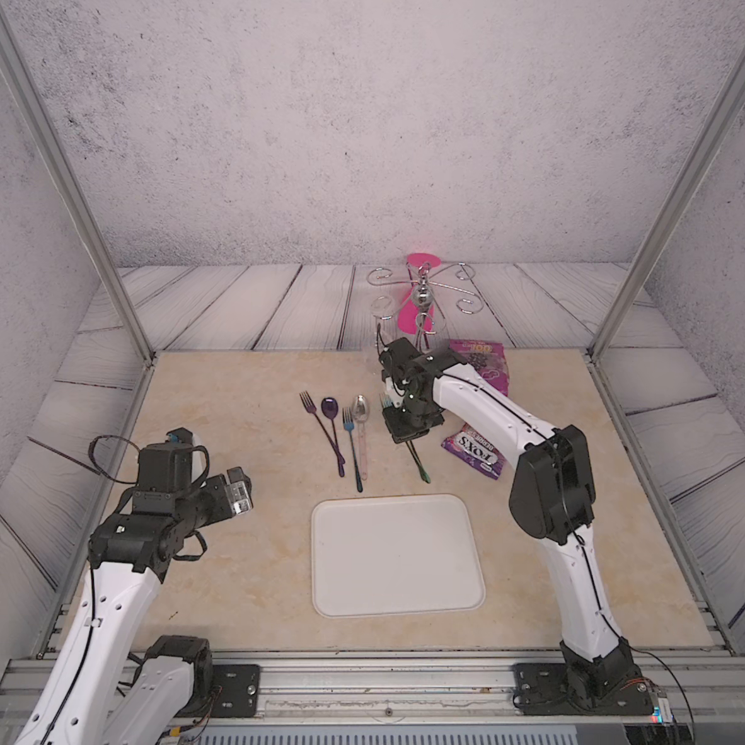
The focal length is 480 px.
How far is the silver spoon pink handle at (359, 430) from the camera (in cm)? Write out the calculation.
Real size ≈ 17.0 cm
Endpoints: (359, 394), (359, 466)
Size in pixels = 466 − 394 = 72 px
Depth = focal length × real size / size in pixels = 480 × 17.0 / 72 = 113.3 cm
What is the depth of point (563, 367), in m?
1.224
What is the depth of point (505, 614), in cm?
82.5
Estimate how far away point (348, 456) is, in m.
1.034
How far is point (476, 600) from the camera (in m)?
0.833
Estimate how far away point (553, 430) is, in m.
0.596
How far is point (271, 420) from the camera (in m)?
1.100
